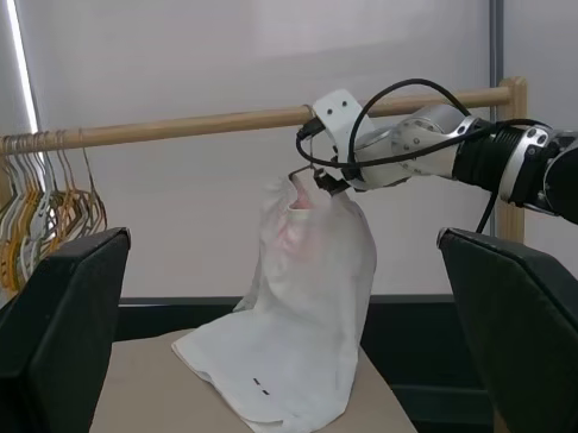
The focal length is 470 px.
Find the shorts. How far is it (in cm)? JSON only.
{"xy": [306, 303], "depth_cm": 64.7}
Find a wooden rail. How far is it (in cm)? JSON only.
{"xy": [217, 121], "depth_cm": 70.6}
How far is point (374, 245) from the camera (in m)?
0.597
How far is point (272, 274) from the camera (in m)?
0.681
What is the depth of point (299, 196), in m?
0.643
